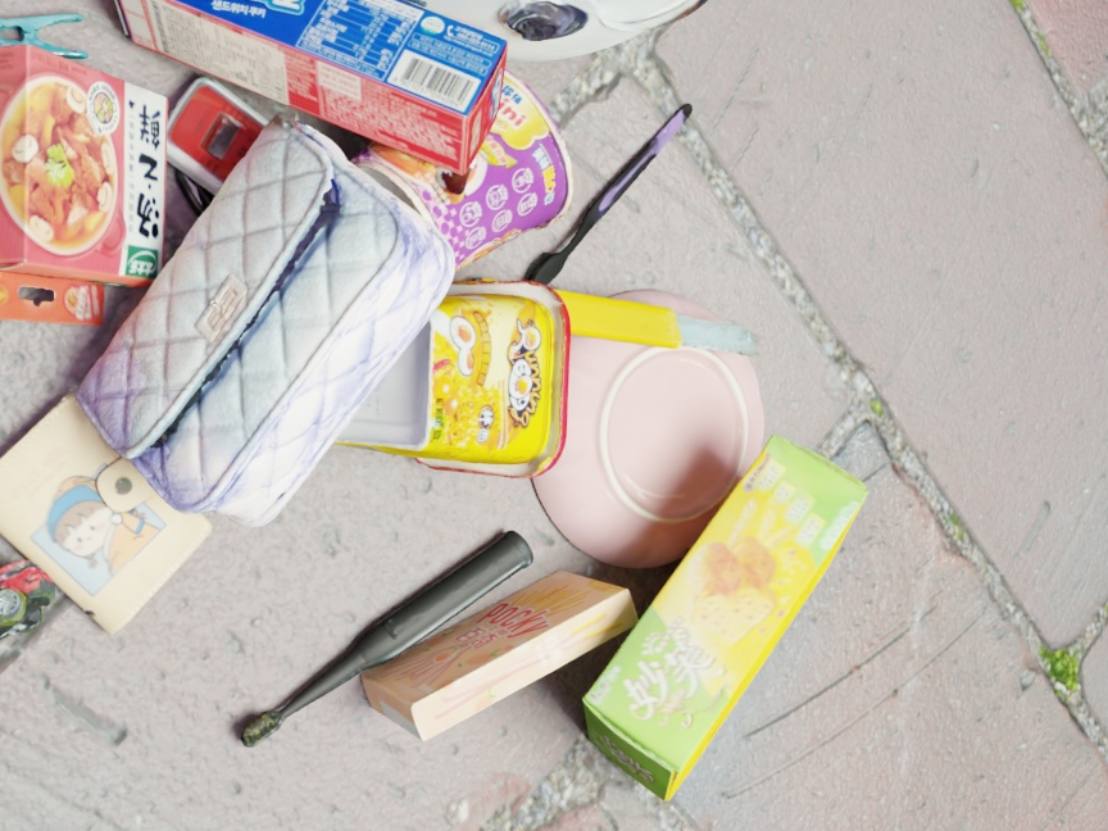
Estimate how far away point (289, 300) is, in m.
0.570
